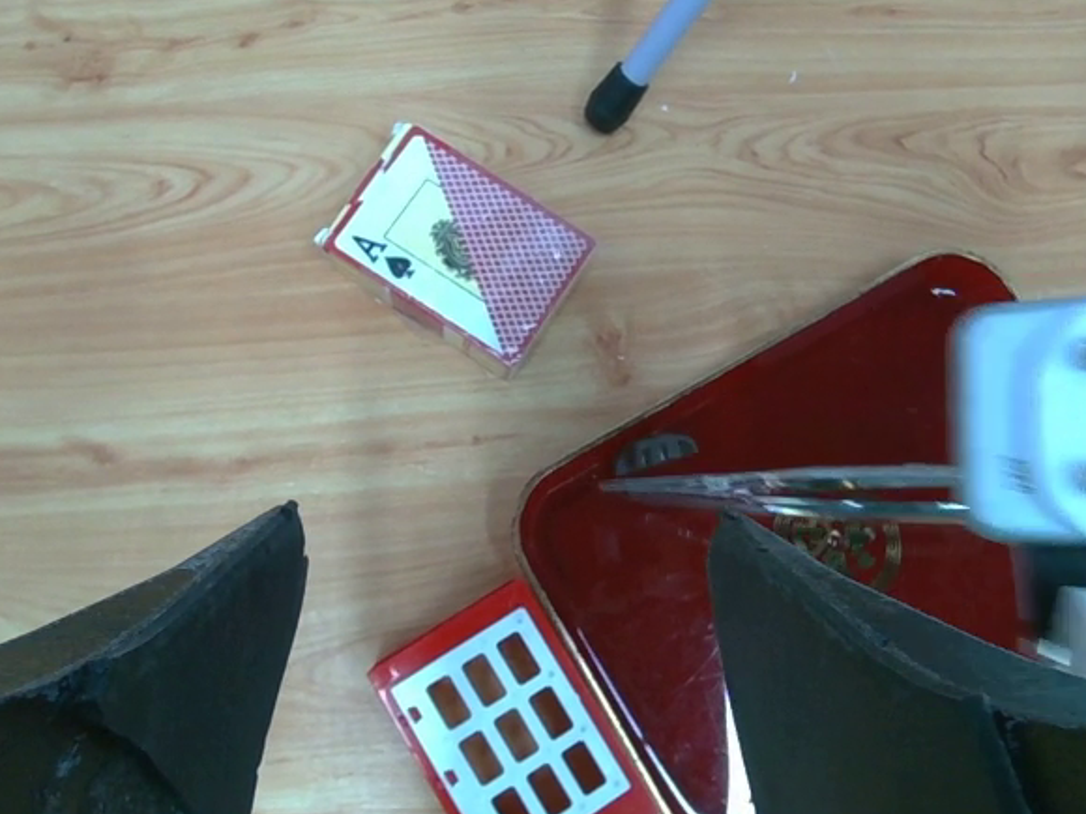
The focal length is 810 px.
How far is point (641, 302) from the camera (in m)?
0.35
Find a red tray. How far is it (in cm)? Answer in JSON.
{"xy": [832, 399], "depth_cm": 34.2}
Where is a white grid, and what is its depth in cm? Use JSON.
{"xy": [440, 740], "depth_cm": 27.7}
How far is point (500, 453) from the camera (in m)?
0.33
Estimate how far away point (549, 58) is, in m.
0.36
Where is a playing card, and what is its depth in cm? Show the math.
Location: (467, 253)
Edge pixels: (358, 186), (553, 311)
Span in the image = sqrt((553 - 358)**2 + (311 - 186)**2) = 232 px
Physical span ~ 9.3 cm
Distance from the camera = focal length * physical span / span in the image = 810 * 9.3 / 232 = 32.5 cm
